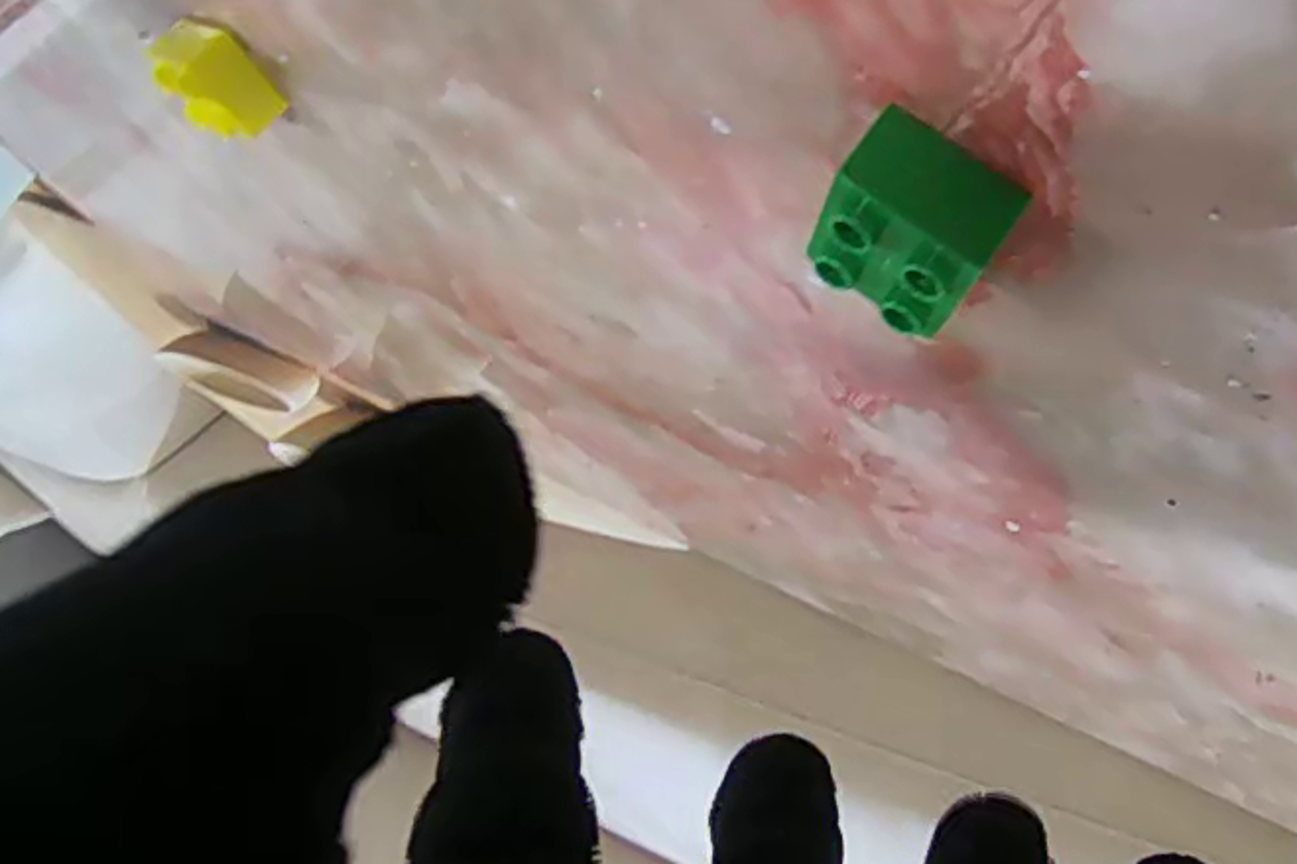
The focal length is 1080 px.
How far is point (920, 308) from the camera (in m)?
0.203
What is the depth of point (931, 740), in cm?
44.7
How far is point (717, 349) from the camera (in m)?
0.319
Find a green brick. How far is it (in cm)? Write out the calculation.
Position in the image: (914, 219)
Opposite edges: (836, 176), (983, 275)
Span in the image = √((983 − 836)² + (275 − 176)²) = 177 px
Physical span ≈ 3.1 cm
Distance = focal length × physical span ÷ span in the image = 1080 × 3.1 ÷ 177 = 18.9 cm
